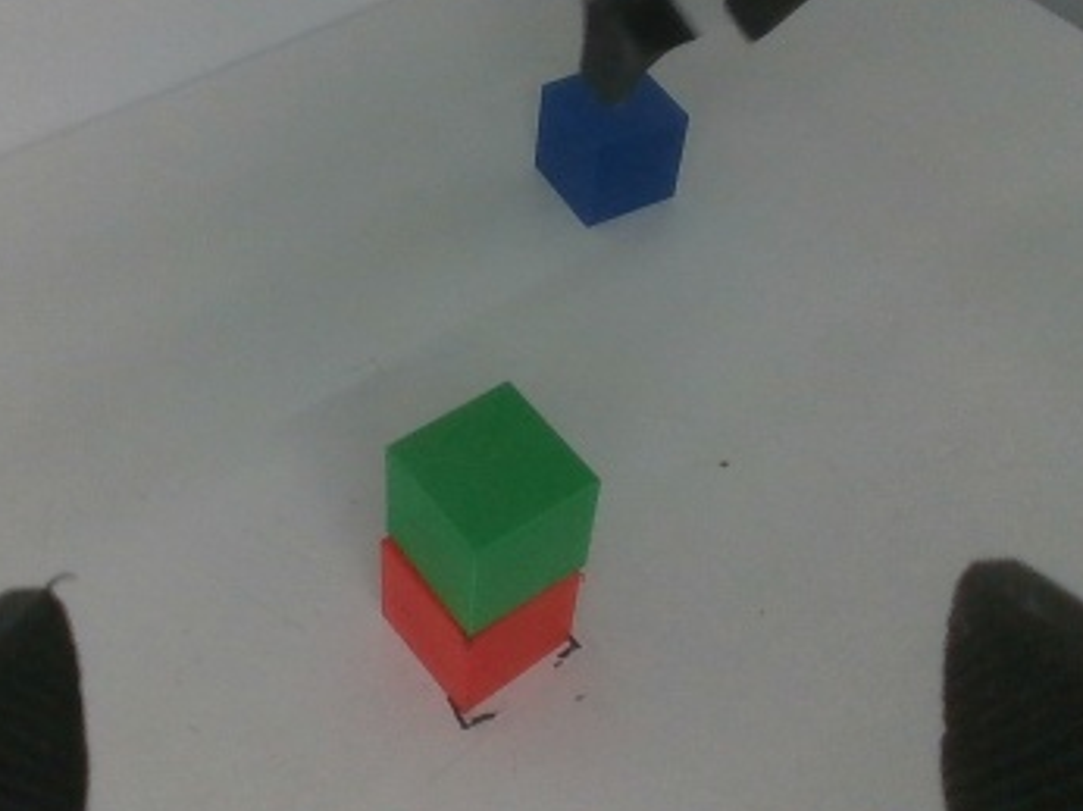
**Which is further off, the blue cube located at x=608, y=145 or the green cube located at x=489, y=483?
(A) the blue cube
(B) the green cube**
A

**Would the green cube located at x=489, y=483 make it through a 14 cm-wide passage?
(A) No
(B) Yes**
B

